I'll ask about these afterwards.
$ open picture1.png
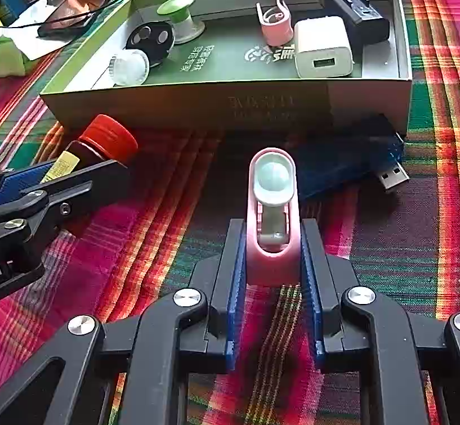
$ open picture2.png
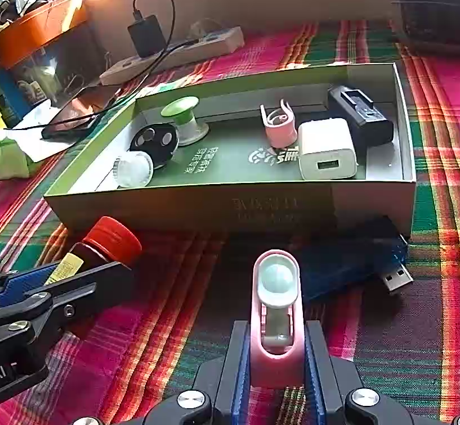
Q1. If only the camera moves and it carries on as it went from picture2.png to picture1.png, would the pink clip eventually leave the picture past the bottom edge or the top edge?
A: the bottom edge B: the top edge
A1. B: the top edge

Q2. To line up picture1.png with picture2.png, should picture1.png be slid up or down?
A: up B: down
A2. B: down

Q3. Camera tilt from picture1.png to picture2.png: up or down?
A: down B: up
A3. B: up

